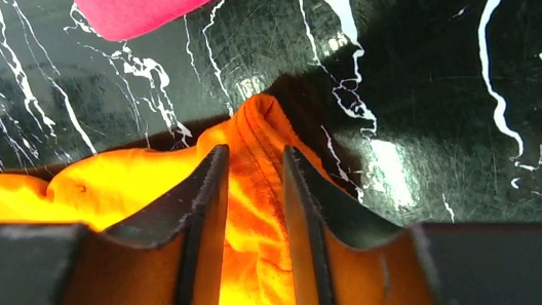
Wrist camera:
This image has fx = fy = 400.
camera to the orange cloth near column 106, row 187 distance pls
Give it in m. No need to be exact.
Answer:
0.25 meters
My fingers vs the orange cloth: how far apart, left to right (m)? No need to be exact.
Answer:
0.09 meters left
